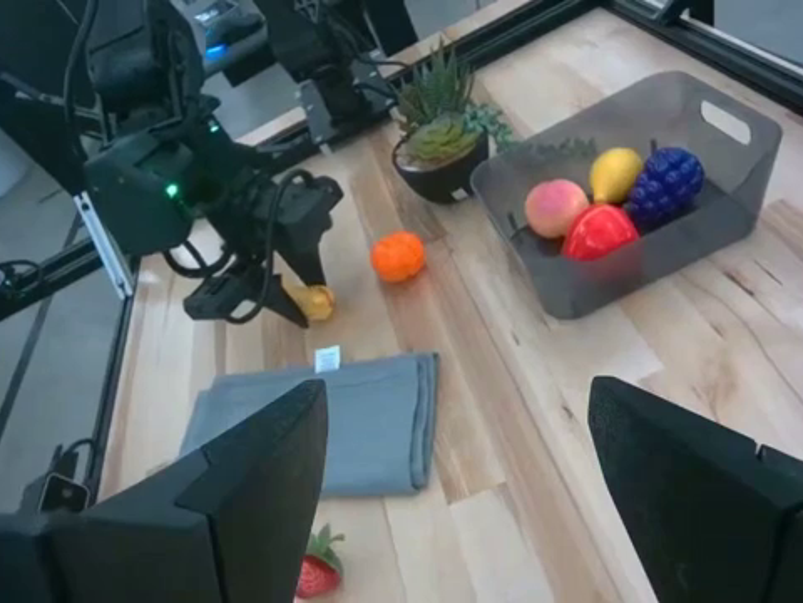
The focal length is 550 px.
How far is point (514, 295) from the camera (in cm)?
46.6
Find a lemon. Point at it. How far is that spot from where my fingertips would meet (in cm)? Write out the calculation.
Where the fingertips would meet: pixel (462, 397), depth ≈ 10.9 cm
Lemon: pixel (616, 166), depth ≈ 45.6 cm
Ahead = object depth - fingertip depth = 45.6 - 10.9 = 34.7 cm
Right of the fingertips ≈ 16.3 cm
Down from the fingertips ≈ -13.5 cm
Straight-line distance = √(ahead² + right² + down²) = √(34.7² + 16.3² + (-13.5)²) = 40.6 cm
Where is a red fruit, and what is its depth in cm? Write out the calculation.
Pixel: (601, 228)
Edge pixels: (563, 247), (628, 216)
Size in pixels = √((628 - 563)² + (247 - 216)²) = 72 px
Real size ≈ 5.2 cm
Distance = focal length · real size / size in pixels = 550 · 5.2 / 72 = 39.7 cm
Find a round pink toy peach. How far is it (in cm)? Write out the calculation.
Pixel: (557, 200)
Edge pixels: (534, 228), (571, 183)
Size in pixels = √((571 - 534)² + (228 - 183)²) = 58 px
Real size ≈ 5.0 cm
Distance = focal length · real size / size in pixels = 550 · 5.0 / 58 = 47.4 cm
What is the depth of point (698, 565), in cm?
7.3
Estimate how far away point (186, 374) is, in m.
0.569
